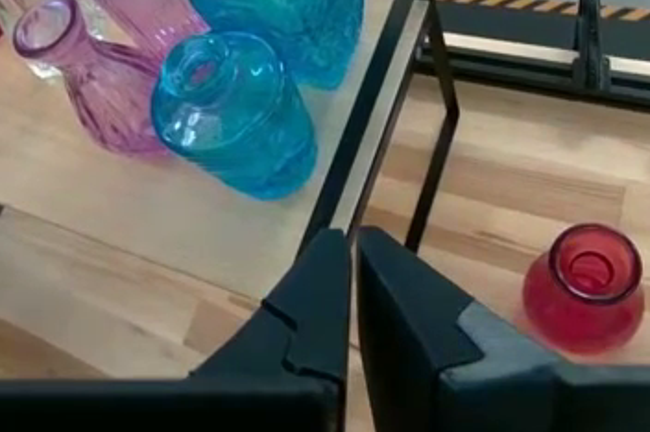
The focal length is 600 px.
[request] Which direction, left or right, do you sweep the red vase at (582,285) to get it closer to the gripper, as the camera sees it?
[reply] left
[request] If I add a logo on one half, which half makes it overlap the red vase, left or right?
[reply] right
